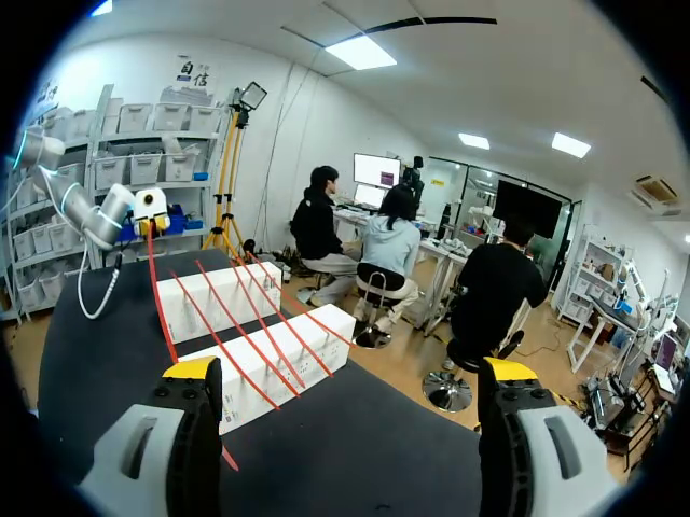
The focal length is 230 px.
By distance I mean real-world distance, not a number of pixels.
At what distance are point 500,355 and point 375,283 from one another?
35.07 inches

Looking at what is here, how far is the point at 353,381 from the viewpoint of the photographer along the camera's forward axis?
367 millimetres

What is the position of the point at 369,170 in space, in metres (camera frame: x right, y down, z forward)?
(0.215, -1.069, 2.467)

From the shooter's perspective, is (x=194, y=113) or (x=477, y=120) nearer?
(x=194, y=113)

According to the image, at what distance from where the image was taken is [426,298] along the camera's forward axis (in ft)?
6.259

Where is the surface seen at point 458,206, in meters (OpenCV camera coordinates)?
(2.736, -1.446, 5.171)

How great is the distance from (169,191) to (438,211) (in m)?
5.646

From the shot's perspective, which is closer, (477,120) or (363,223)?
(363,223)

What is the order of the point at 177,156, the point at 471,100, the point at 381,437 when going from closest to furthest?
the point at 381,437
the point at 177,156
the point at 471,100

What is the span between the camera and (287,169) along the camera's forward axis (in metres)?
2.678

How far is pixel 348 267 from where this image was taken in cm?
190.1

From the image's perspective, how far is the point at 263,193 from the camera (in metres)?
2.550

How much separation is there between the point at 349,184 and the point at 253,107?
7.584 ft

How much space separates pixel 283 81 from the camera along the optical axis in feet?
6.728

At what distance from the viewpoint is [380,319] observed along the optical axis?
1.734m

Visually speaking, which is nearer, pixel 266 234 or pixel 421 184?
pixel 266 234

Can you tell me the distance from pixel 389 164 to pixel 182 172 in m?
2.019

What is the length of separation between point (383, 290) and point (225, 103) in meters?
2.003

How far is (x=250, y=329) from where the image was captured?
1.447 feet

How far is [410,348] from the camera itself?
1.703m

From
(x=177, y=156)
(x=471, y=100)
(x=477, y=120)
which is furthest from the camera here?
(x=477, y=120)

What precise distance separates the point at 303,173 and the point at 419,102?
2.163 meters

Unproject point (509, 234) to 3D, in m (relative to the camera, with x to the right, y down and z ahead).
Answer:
(0.930, -0.170, 1.089)
